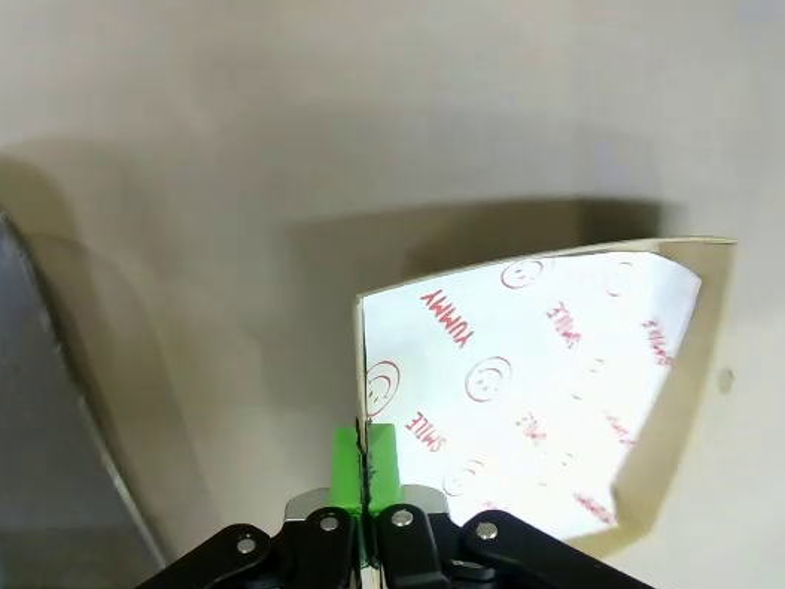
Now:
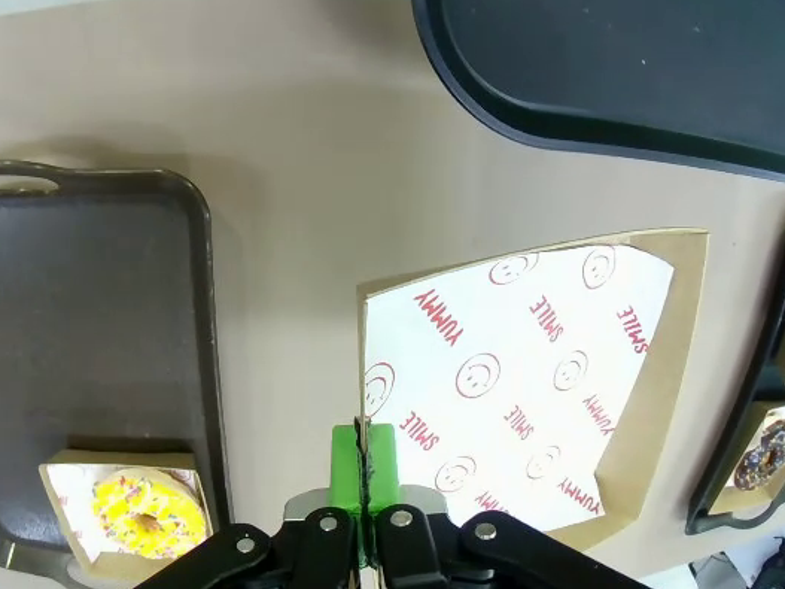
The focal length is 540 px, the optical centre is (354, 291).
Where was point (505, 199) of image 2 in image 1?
[633, 121]
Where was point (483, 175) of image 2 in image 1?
[587, 77]
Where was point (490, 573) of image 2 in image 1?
on the gripper
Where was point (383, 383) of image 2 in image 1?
moved
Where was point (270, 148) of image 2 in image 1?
[144, 93]
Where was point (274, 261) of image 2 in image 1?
[203, 316]
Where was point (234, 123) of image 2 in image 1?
[71, 62]
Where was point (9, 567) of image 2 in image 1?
out of view
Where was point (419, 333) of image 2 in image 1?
moved
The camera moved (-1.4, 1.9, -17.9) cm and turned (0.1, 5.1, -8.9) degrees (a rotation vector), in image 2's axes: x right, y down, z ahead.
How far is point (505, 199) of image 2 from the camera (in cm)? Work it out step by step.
Same point in image 1: (633, 121)
Lens distortion: too large to triangulate
Depth: about 34.4 cm
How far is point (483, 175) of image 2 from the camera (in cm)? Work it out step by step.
Same point in image 1: (587, 77)
Lens distortion: too large to triangulate
Depth: about 33.6 cm
